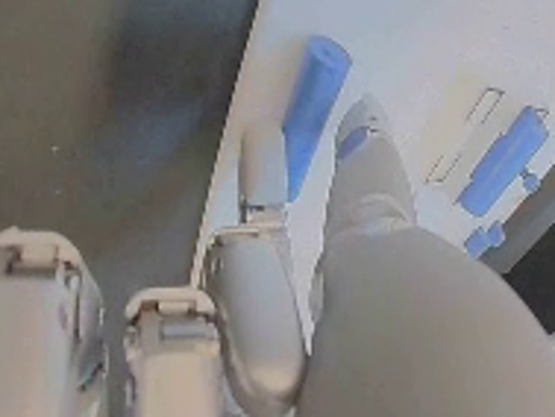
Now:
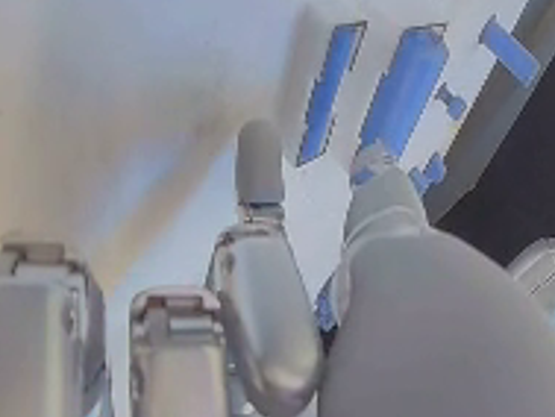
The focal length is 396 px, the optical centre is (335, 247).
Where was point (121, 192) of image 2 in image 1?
[324, 146]
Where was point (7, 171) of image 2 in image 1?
[278, 89]
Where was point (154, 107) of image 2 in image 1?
[370, 93]
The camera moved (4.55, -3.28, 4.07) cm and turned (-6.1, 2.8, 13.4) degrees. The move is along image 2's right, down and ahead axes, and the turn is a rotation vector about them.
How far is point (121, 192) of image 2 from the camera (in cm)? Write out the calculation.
Same point in image 1: (324, 146)
Lens distortion: too large to triangulate
Depth by eye ≈ 11.3 cm
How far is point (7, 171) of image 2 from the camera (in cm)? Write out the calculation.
Same point in image 1: (278, 89)
Lens distortion: too large to triangulate
Depth by eye ≈ 7.7 cm
